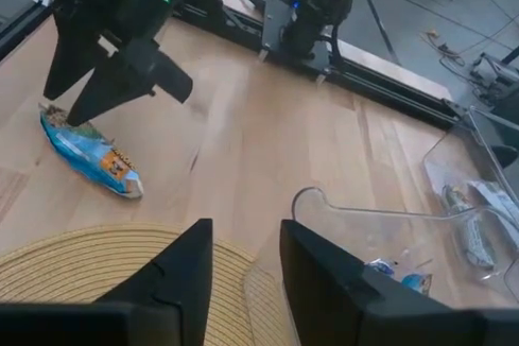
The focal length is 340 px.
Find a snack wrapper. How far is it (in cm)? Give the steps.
Position in the image: (91, 154)
Opposite edges: (40, 111), (141, 196)
Size in pixels = sqrt((141 - 40)**2 + (196 - 111)**2) = 132 px
Real size ~ 12.4 cm
Distance = focal length * real size / size in pixels = 340 * 12.4 / 132 = 31.9 cm
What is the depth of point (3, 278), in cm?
24.0
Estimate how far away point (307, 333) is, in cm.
8.4
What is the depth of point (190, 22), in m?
0.554
